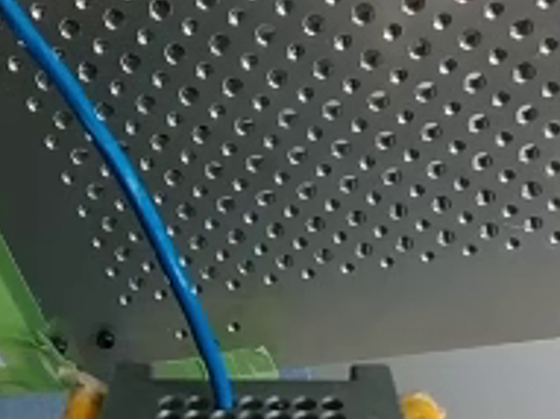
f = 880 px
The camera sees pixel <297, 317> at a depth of 0.470 m.
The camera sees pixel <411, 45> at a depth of 0.375 m.
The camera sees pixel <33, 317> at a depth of 0.481 m.
